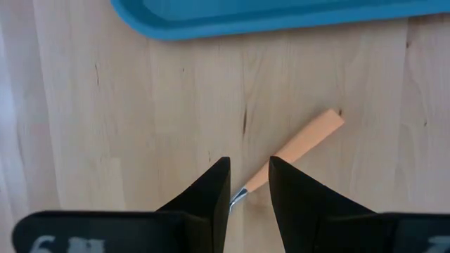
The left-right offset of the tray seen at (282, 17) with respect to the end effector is 1.4 in to the right.
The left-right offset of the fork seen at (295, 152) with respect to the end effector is 2.2 in to the right.
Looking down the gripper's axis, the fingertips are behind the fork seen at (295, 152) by 4.0 in.
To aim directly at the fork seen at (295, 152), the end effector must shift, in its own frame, down.
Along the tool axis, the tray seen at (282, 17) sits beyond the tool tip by 4.4 in.
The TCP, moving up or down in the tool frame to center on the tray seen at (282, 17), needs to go 3.1 in up.
